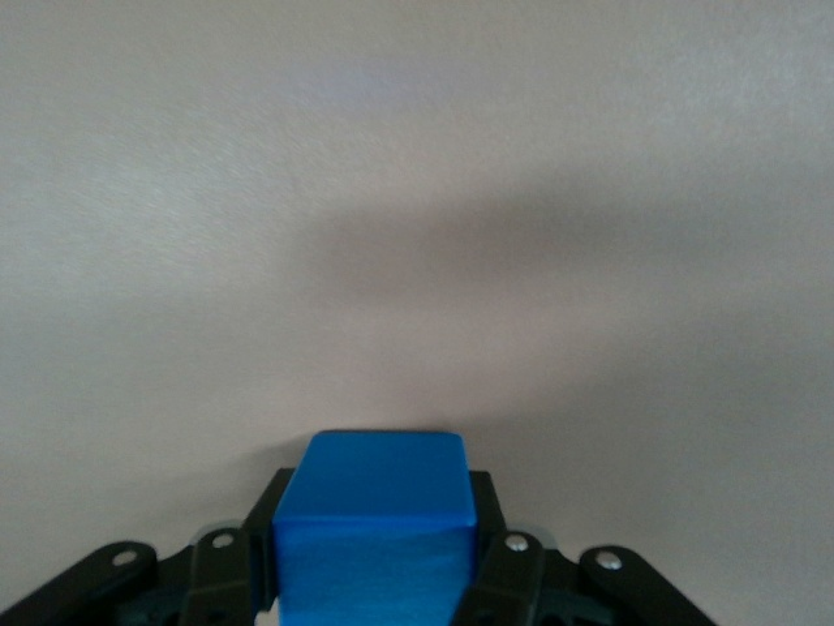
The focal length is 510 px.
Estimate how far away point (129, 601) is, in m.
0.100
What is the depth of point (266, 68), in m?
0.146
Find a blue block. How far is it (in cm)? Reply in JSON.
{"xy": [374, 524], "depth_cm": 12.4}
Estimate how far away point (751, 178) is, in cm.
15.4
